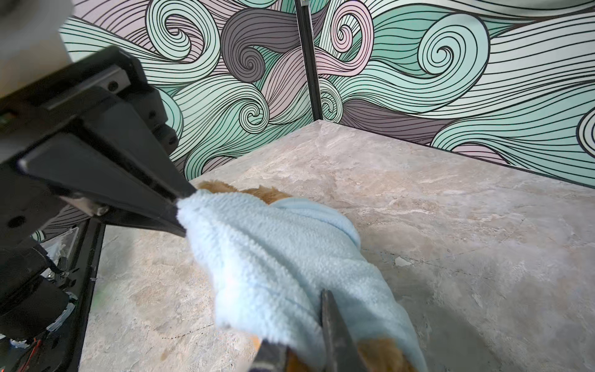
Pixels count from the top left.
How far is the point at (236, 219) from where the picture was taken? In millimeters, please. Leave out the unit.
100

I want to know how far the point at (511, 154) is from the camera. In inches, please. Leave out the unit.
17

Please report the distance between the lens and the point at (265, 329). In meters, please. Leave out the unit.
0.07

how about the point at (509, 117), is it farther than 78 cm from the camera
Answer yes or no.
no

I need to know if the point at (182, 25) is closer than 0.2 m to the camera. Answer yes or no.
no

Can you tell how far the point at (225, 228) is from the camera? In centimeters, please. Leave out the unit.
9

